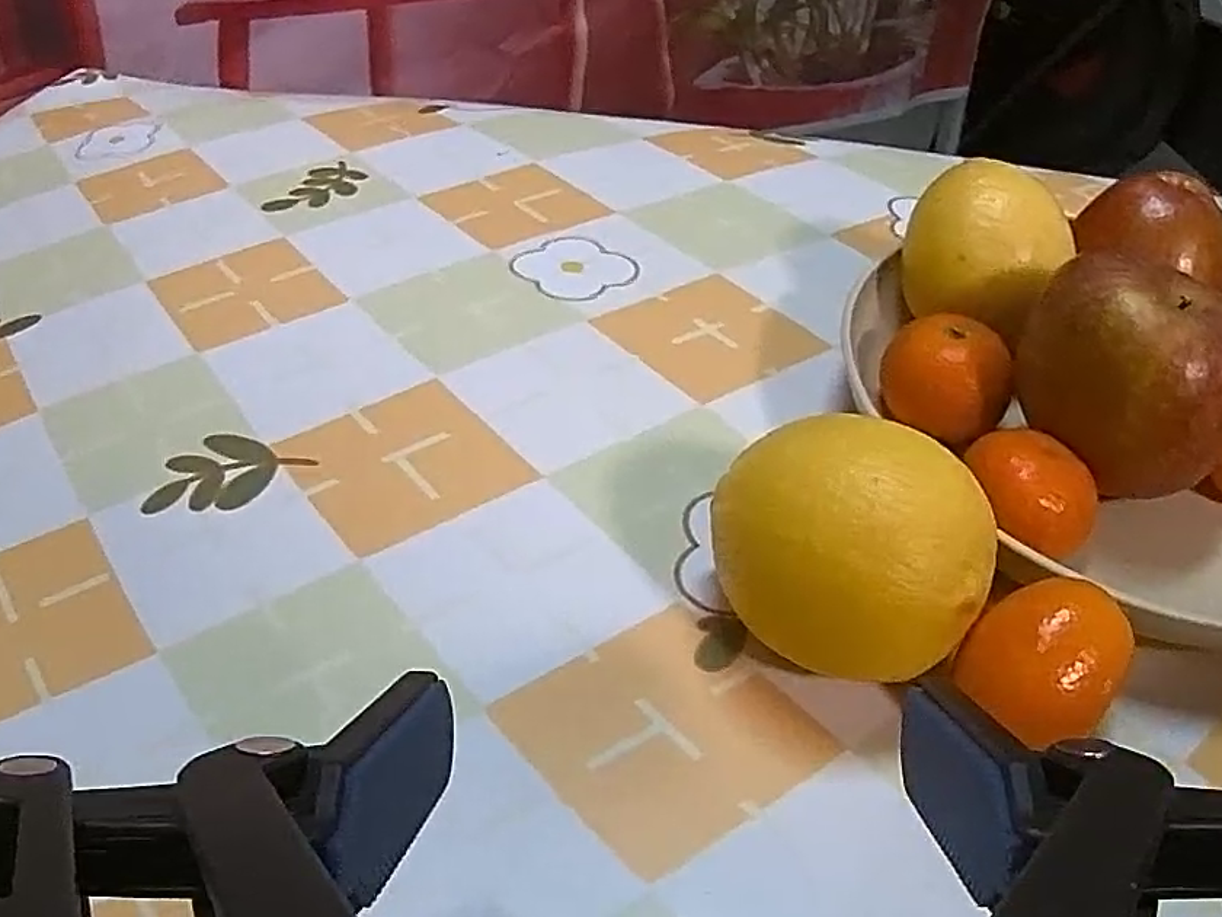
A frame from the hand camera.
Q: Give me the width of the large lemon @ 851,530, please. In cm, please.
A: 6.0 cm
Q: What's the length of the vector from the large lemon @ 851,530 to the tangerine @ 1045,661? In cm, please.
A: 4.9 cm
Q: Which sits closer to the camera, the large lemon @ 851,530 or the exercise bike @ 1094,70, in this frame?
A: the large lemon
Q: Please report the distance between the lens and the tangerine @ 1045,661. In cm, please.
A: 21.1 cm
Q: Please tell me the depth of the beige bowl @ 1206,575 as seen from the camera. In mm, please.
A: 266 mm
